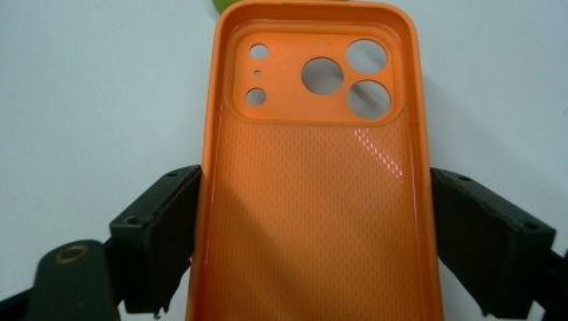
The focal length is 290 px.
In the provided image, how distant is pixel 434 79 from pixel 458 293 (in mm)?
91

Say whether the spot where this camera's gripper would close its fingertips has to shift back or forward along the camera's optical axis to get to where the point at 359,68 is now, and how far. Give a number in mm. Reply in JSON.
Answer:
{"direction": "forward", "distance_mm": 23}

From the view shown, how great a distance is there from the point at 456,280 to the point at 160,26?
180 mm

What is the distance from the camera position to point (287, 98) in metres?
0.098

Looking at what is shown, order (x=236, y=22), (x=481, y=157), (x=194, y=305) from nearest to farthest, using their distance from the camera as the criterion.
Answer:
(x=194, y=305)
(x=236, y=22)
(x=481, y=157)

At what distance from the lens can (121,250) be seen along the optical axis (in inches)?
2.36

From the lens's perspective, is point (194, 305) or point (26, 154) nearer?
point (194, 305)

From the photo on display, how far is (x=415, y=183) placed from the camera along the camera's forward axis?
0.089 meters

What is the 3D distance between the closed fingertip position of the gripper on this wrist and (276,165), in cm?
2.4

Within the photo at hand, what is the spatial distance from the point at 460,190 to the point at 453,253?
0.056 ft

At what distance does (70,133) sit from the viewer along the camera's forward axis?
0.141 metres

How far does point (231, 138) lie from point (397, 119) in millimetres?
54

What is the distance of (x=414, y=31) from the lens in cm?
9.4

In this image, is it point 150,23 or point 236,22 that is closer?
point 236,22

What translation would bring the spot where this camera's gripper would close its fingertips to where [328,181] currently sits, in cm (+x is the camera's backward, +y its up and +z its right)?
(2.2, 0.2, 0.5)

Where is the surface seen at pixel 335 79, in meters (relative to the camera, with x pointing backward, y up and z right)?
(-0.136, 0.038, 0.024)

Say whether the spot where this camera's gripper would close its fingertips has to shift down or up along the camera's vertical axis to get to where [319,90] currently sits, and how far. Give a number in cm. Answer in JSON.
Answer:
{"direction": "up", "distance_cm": 4.0}

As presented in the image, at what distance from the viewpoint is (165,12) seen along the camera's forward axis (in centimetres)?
15.9

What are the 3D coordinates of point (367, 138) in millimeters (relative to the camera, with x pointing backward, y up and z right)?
(-93, 7, 27)

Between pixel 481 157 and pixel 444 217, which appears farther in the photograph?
pixel 481 157

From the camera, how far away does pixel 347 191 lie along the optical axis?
0.295 feet

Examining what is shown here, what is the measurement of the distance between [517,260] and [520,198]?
0.073 meters

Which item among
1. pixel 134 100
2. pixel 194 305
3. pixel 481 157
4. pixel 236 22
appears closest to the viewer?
pixel 194 305

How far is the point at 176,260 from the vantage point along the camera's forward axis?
72 millimetres

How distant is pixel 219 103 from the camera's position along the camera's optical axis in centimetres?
9.5

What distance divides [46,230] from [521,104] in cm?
21.7

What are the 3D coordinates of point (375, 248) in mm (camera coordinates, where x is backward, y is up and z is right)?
(-86, -26, 27)
